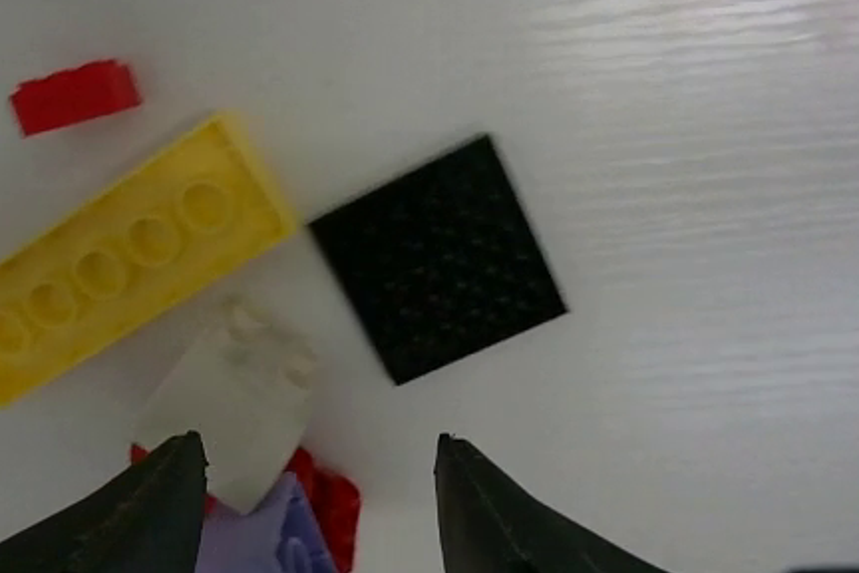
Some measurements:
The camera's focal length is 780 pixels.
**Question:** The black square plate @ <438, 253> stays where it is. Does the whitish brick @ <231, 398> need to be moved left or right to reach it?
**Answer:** Right.

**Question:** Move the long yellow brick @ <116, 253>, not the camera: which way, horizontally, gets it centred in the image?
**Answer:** Right.

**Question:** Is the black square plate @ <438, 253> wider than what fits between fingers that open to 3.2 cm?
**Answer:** Yes.

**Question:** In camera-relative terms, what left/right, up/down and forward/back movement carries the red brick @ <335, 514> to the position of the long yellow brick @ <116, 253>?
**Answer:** Left by 5.3 cm / up by 6.4 cm / back by 0.5 cm.

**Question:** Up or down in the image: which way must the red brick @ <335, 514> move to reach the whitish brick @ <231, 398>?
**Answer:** Up.

